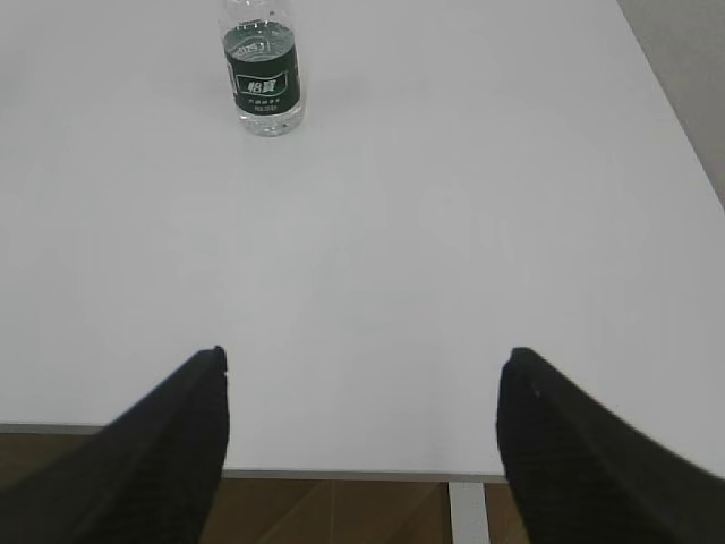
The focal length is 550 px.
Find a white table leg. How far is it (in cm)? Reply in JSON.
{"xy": [467, 513], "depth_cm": 103.2}
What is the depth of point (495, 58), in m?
0.596
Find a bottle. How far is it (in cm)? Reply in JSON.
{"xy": [263, 74], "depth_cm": 46.3}
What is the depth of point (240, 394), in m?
0.359
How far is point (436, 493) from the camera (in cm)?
105.3
